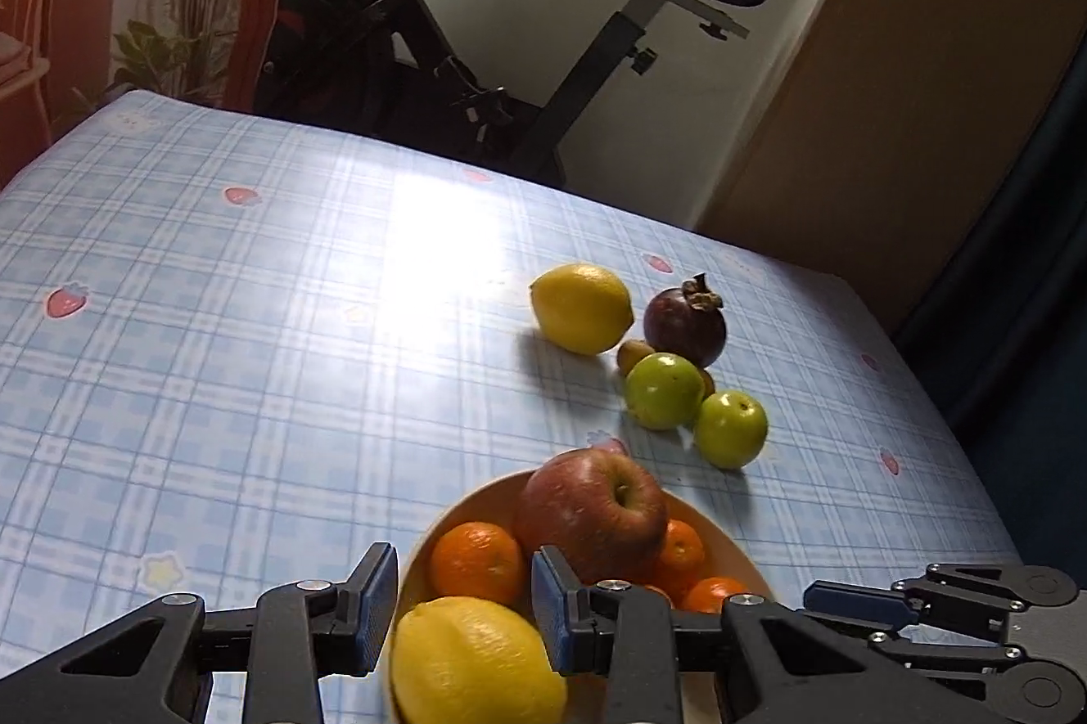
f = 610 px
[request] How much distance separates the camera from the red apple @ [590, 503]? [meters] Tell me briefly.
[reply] Along the camera's viewing axis, the red apple @ [590, 503] is 0.225 m out.
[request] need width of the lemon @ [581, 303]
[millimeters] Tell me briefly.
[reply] The lemon @ [581, 303] is approximately 57 mm in width.
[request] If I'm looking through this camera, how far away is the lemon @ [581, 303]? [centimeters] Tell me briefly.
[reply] Along the camera's viewing axis, the lemon @ [581, 303] is 35.0 cm out.
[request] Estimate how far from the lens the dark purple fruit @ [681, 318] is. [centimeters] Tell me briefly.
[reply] Along the camera's viewing axis, the dark purple fruit @ [681, 318] is 37.5 cm out.
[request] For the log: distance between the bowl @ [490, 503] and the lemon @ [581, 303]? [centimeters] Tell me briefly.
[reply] The real-world distance between the bowl @ [490, 503] and the lemon @ [581, 303] is approximately 14.9 cm.
